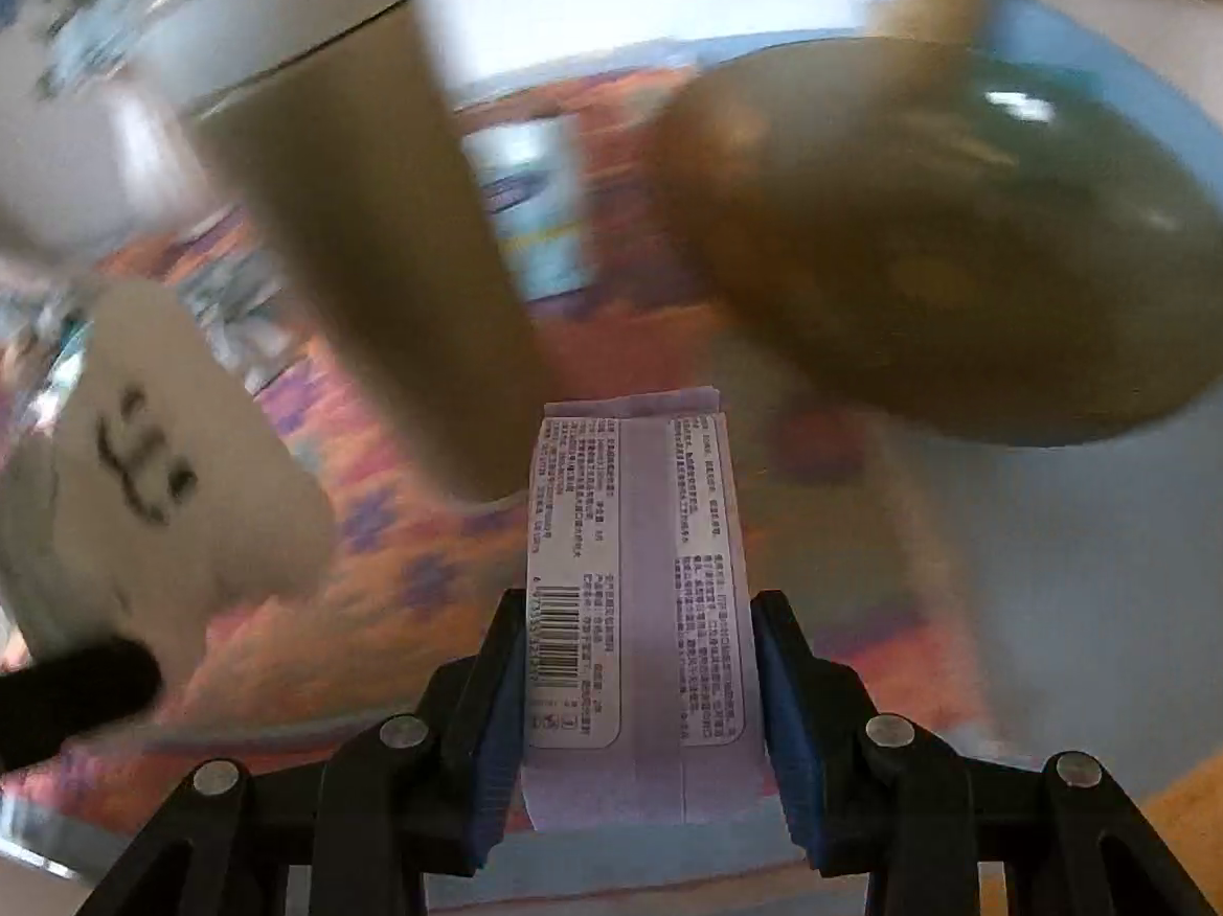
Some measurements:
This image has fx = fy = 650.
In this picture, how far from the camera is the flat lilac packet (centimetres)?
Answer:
The distance between the lens and the flat lilac packet is 10.8 cm.
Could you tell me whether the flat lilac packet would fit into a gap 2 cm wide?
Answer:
no
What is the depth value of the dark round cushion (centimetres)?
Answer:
The dark round cushion appears at a camera distance of 27.6 cm.
